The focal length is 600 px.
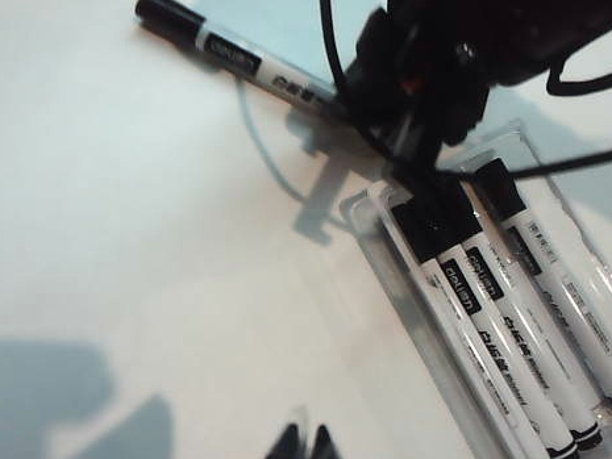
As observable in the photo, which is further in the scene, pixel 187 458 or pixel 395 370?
pixel 395 370

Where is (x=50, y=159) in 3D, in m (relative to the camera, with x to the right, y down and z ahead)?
(-0.109, -0.030, 0.269)

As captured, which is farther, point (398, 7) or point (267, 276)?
point (267, 276)

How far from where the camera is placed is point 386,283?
0.29m

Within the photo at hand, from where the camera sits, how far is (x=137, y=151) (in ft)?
0.92

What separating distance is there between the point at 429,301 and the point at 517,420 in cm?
6.5

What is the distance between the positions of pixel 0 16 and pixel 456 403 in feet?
0.90

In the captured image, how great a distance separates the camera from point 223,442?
248 mm

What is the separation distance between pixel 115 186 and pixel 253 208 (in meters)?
0.06

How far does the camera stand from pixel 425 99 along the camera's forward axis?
0.680 feet

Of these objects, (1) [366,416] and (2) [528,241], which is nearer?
(1) [366,416]

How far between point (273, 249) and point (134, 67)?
109 mm

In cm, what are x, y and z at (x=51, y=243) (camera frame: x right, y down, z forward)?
(-10.4, 0.6, 25.8)

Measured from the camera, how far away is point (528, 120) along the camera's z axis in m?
0.34

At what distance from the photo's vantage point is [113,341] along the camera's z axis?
251 millimetres

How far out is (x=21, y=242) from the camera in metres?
0.26

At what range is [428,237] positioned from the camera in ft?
0.92

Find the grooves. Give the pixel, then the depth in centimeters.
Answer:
(549,329), 29.4 centimeters
